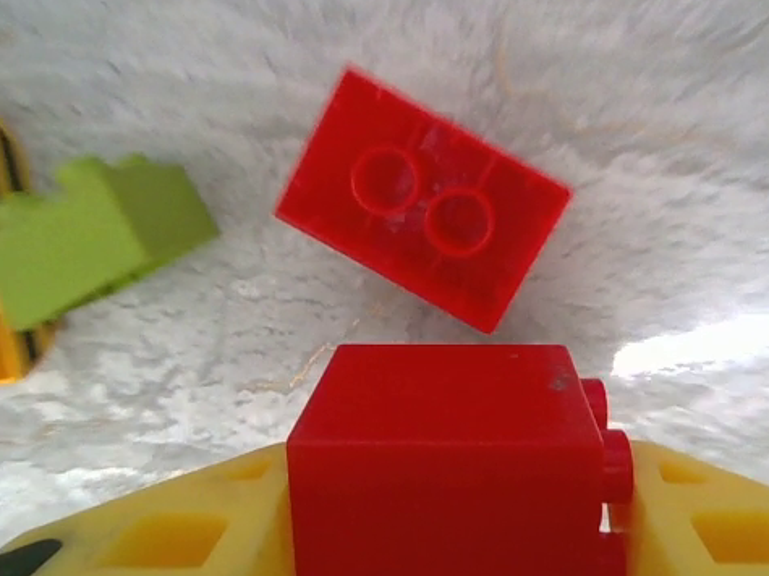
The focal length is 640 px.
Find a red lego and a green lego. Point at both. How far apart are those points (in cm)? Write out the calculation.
Red lego: pixel (399, 188), depth ~ 12.0 cm
Green lego: pixel (57, 253), depth ~ 11.6 cm
Offset across the image ~ 6.4 cm
Depth offset = 12.0 - 11.6 = 0.4 cm
Straight-line distance = sqrt(offset across the image**2 + depth offset**2) = sqrt(6.4**2 + 0.4**2) = 6.4 cm
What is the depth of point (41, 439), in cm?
15.8
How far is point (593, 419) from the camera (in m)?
0.083
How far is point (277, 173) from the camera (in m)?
0.143
